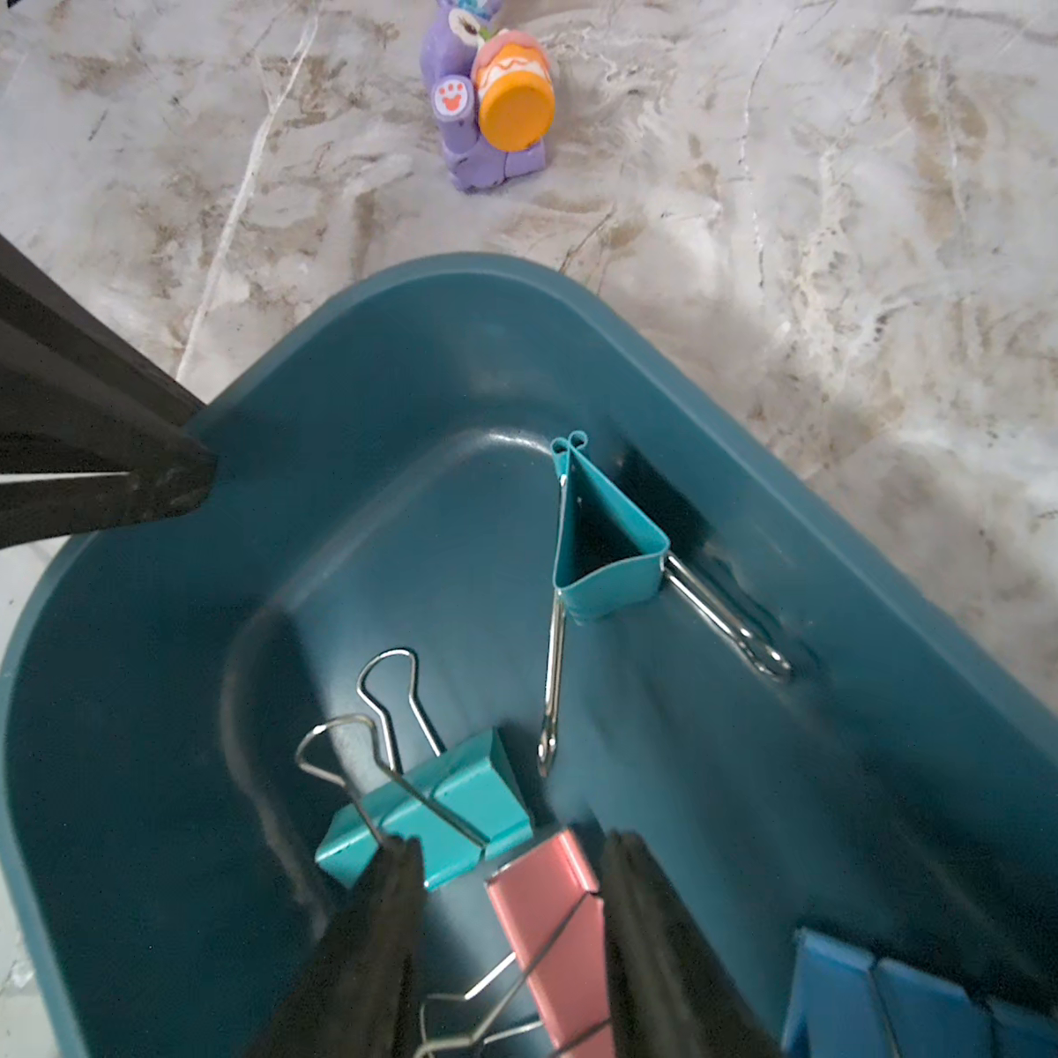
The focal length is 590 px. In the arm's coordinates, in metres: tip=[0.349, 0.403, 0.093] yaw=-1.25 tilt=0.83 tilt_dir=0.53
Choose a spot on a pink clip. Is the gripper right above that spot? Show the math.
Pink clip: at (550, 915)
Where the gripper would land: (571, 820)
Gap right in the image ≈ -0.004 m
Gap up in the image ≈ -0.018 m
Image right, in the arm's axes = (cos(yaw), sin(yaw)) = (cos(-1.25), sin(-1.25)) = (0.315, -0.949)
Image up, in the arm's axes = (-sin(yaw), cos(yaw)) = (0.949, 0.315)
Move = gap right · image right + gap up · image up = -0.004 · (0.315, -0.949) + (-0.018) · (0.949, 0.315) = (-0.018, -0.002) m
Target = tip + move = (0.349, 0.403) + (-0.018, -0.002) = (0.331, 0.401) m
Length of the move = √((-0.018)² + (-0.002)²) = 0.018 m
Lined up (within 0.02 m)? 0.018 < 0.02, so yes
